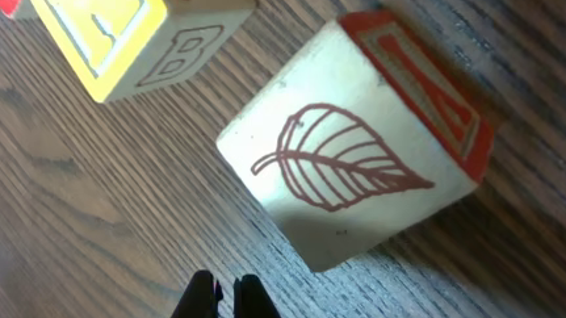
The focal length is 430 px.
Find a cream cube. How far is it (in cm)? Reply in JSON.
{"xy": [356, 145], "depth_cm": 5.9}
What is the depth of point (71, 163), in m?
0.15
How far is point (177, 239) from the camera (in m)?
0.13
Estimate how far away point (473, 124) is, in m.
0.07
